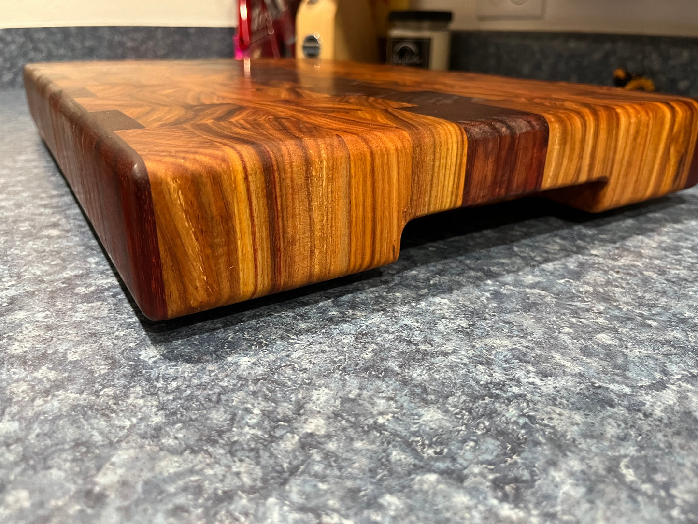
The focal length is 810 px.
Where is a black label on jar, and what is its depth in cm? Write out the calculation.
Pixel: (409, 51)
Edge pixels: (388, 48), (428, 54)
Size in the image = sqrt((428 - 388)^2 + (54 - 48)^2) = 40 px
Real size: about 4.6 cm
Distance from the camera = focal length * real size / size in the image = 810 * 4.6 / 40 = 93.1 cm
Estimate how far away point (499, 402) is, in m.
0.437
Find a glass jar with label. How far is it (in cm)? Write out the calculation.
Pixel: (420, 39)
Edge pixels: (388, 37), (450, 40)
Size in the image = sqrt((450 - 388)^2 + (40 - 37)^2) = 62 px
Real size: about 7.0 cm
Distance from the camera = focal length * real size / size in the image = 810 * 7.0 / 62 = 91.5 cm
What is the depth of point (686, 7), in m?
0.732
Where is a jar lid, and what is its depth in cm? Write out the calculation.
Pixel: (421, 16)
Edge pixels: (390, 16), (452, 16)
Size in the image = 452 - 390 = 62 px
Real size: about 7.0 cm
Distance from the camera = focal length * real size / size in the image = 810 * 7.0 / 62 = 91.5 cm
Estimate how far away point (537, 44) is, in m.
0.859
